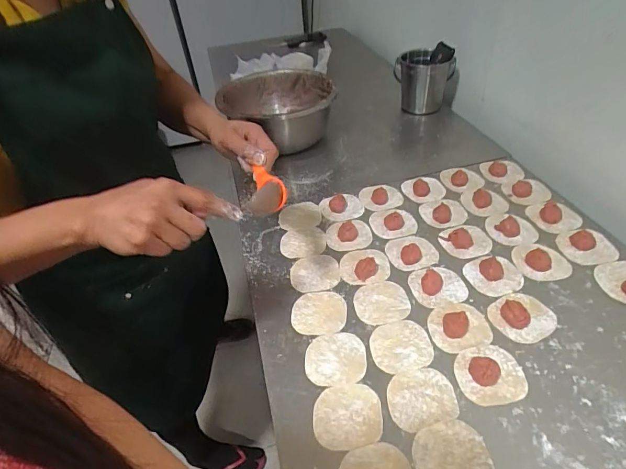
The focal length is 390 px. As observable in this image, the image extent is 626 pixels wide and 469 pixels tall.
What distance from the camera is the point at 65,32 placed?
1.570 feet

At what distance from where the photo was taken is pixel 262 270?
669mm

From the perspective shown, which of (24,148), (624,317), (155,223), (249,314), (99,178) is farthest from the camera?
(249,314)

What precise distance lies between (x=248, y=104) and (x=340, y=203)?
0.45 metres

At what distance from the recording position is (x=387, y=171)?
2.859 ft

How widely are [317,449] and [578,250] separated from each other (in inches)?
20.09

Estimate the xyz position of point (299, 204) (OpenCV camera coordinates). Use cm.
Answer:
(-2.7, -5.9, 78.2)

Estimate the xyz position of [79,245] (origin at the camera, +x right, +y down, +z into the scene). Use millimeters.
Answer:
(-228, 11, 385)

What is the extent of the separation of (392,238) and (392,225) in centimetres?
3.4

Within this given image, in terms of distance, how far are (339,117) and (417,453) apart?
0.86 metres

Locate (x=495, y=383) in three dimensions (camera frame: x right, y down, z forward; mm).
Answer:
(226, 184, 487)

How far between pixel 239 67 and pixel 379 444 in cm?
138.2

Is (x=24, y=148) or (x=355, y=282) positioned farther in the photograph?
(x=355, y=282)

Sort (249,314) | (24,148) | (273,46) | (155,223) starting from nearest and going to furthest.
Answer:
(155,223), (24,148), (273,46), (249,314)

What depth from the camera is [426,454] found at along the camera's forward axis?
43.7 centimetres

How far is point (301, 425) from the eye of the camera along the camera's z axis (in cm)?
47.4

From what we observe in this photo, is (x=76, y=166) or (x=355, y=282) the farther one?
(x=355, y=282)

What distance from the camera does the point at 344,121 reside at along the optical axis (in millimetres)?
1116

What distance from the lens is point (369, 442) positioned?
0.45 m

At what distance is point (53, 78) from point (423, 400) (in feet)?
1.88

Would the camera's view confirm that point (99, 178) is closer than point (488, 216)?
Yes

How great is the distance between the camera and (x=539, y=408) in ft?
1.52

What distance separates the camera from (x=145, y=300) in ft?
2.11
